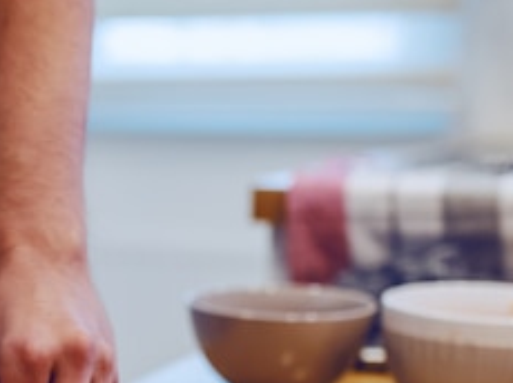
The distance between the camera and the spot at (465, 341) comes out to 1.3 meters.
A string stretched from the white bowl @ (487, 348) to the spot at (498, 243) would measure 0.3 meters.
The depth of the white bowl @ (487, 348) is 1.3 meters.
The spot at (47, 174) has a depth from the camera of 1.3 meters.
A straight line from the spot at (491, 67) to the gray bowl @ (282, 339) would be 0.7 meters long.
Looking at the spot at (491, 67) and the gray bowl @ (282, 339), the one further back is the spot at (491, 67).
